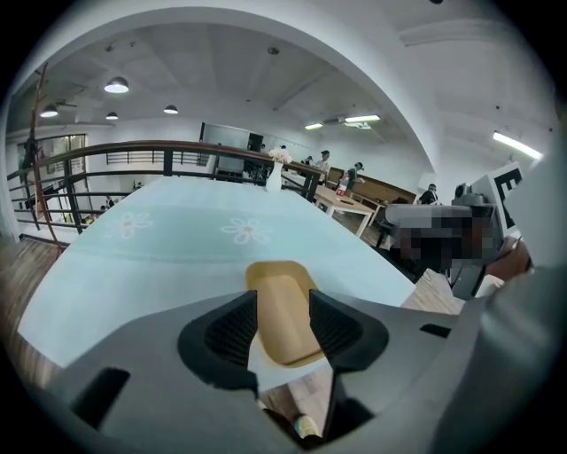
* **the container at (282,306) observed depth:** 20.7 centimeters.
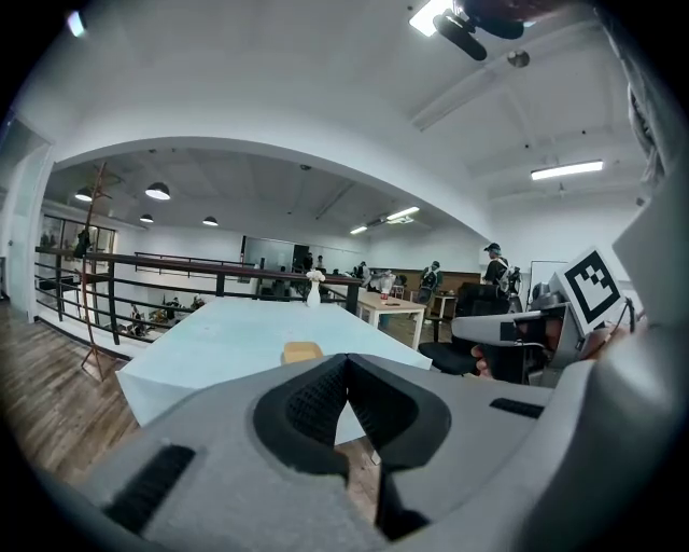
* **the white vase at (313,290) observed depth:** 123.3 centimeters.
